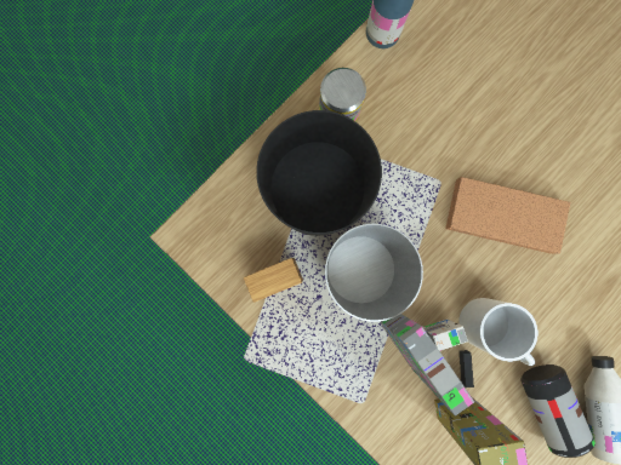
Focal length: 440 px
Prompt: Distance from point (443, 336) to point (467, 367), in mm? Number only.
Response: 98

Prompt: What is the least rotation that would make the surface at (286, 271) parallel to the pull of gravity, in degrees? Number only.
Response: 90

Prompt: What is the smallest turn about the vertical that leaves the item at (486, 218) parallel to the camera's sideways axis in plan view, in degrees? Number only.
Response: 13

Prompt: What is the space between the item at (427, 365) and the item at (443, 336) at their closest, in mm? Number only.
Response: 15

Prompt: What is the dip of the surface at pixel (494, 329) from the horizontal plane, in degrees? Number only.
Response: 0

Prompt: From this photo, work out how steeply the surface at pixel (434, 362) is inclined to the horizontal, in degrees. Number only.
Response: 0

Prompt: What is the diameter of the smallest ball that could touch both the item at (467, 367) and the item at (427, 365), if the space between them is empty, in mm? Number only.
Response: 55

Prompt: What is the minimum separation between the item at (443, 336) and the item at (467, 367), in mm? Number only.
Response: 31

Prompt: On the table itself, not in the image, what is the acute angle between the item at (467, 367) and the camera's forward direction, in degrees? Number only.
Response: 3

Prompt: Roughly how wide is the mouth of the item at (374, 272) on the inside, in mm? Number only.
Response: 125

